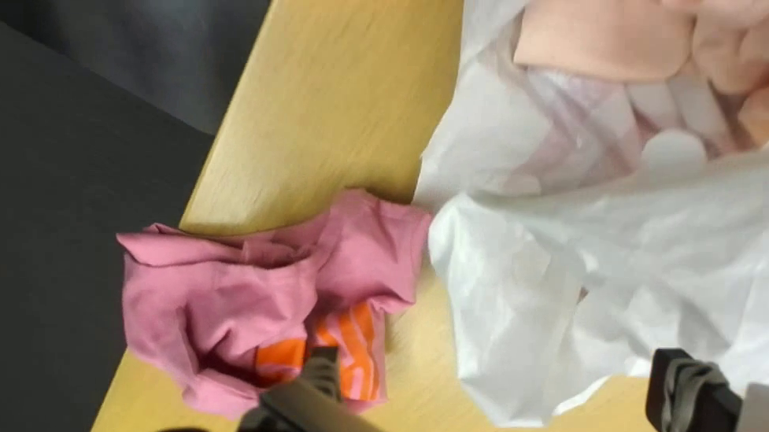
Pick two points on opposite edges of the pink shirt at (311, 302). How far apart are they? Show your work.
True size ≈ 21.6 cm
Endpoints: (124, 317), (414, 294)
Apparent size = √((414 - 124)² + (317 - 294)²) = 291 px
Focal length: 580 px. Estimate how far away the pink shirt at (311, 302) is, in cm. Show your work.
Distance = focal length · true size / apparent size = 580 · 21.6 / 291 = 43.1 cm
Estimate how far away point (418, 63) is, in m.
0.341
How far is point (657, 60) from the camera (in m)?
0.317
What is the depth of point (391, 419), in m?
0.517
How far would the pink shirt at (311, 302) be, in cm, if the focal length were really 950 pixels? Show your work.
Distance = focal length · true size / apparent size = 950 · 21.6 / 291 = 70.5 cm
